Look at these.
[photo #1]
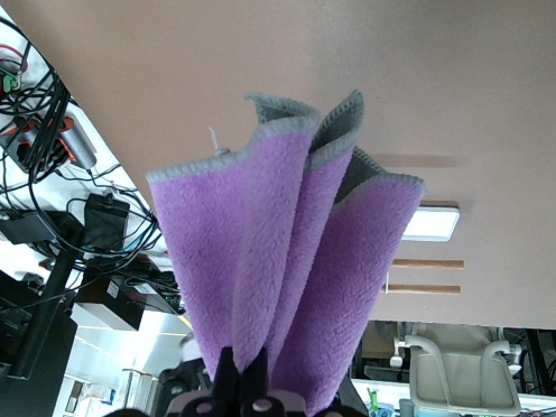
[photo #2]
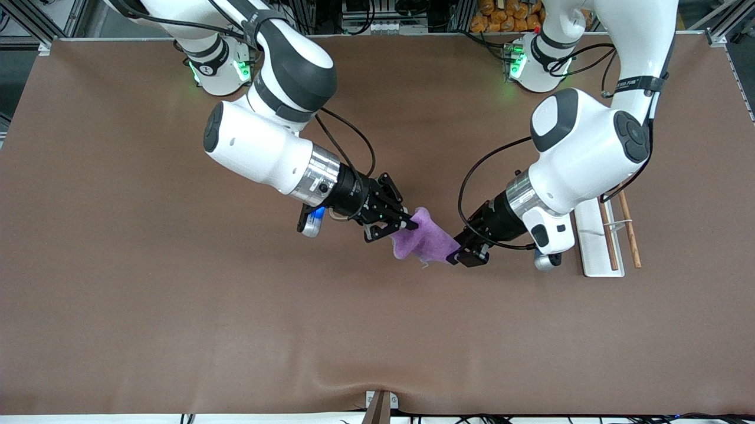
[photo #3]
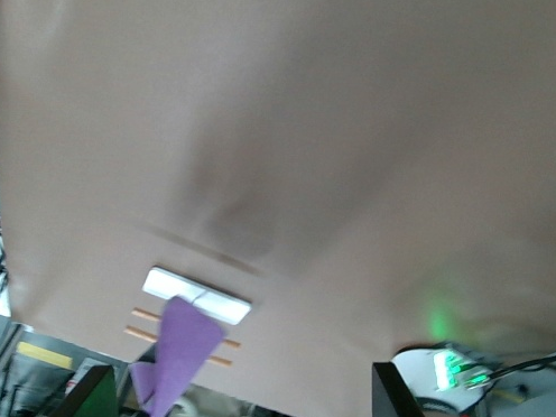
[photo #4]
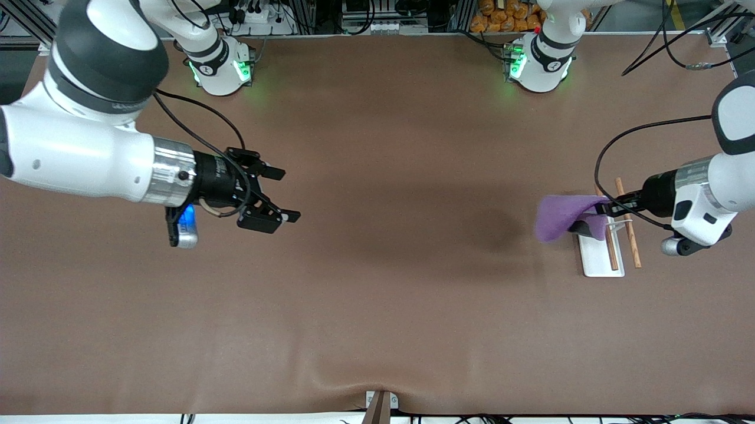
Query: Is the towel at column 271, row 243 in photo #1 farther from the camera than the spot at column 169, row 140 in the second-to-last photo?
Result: nope
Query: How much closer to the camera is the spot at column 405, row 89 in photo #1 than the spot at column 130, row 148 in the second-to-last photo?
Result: 0.161 m
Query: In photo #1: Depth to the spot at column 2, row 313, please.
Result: 0.917 m
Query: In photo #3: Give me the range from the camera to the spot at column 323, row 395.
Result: 1.347 m
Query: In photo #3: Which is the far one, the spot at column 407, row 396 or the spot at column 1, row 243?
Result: the spot at column 1, row 243
